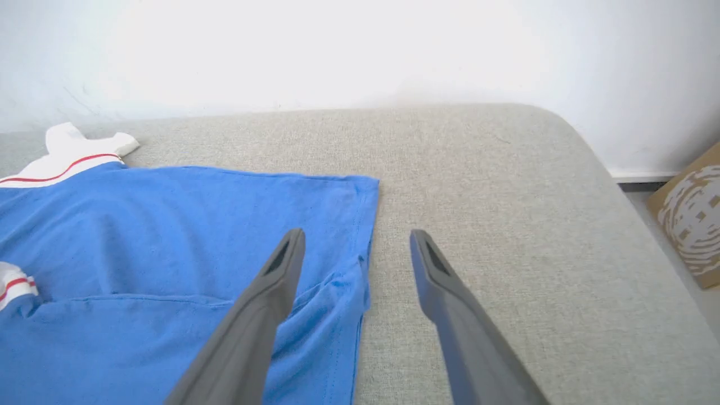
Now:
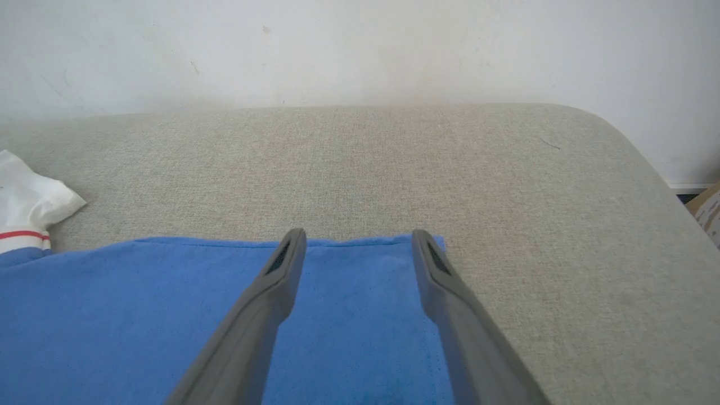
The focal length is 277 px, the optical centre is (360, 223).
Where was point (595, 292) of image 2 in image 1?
[520, 255]
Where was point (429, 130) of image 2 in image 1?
[401, 130]
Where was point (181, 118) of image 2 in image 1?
[192, 124]
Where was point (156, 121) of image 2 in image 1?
[171, 127]
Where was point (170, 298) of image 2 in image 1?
[194, 264]
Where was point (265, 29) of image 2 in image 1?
[262, 43]
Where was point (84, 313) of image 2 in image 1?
[129, 276]
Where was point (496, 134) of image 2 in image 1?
[457, 132]
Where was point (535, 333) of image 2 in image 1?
[468, 284]
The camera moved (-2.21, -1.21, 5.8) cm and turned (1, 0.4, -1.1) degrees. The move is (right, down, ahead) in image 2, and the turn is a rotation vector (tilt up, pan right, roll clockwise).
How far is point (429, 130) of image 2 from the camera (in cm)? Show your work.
Match in image 1: (401, 130)
Lens distortion: small
With the camera's turn undone = (401, 130) rotated by (-1, -0.4, 1.1) degrees = (401, 136)
Parallax in x = 401 - 429 = -28 px
Pixels from centre = 401 - 360 = 41 px
Depth = (focal length * move right - pixels from centre * move ahead) / parallax = (277 * (-2.21) - 41 * 5.8) / (-28) = (-612.17 - 237.8) / (-28) = -849.97 / (-28) = 30.4 cm
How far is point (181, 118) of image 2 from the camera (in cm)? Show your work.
Match in image 1: (192, 124)
Lens distortion: small
With the camera's turn undone = (192, 124) rotated by (-1, -0.4, 1.1) degrees = (192, 126)
Parallax in x = 192 - 181 = 11 px
Pixels from centre = 192 - 360 = -168 px
Depth = (focal length * move right - pixels from centre * move ahead) / parallax = (277 * (-2.21) - (-168) * 5.8) / 11 = (-612.17 - (-974.4)) / 11 = 362.23 / 11 = 32.9 cm
